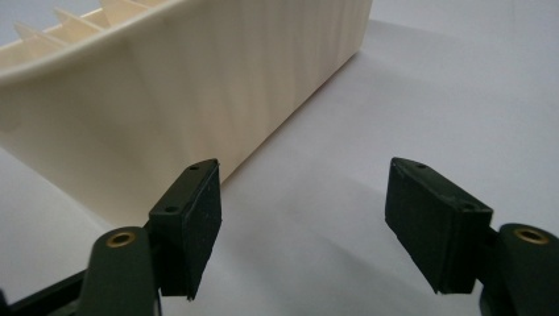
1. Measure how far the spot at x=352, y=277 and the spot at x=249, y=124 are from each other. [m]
0.082 metres
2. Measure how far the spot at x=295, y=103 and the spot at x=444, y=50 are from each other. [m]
0.146 metres
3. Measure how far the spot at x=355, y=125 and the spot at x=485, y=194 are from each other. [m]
0.076 metres
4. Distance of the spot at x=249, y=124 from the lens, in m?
0.140 metres
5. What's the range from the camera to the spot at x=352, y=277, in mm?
117 millimetres
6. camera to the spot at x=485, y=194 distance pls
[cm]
14.0 centimetres
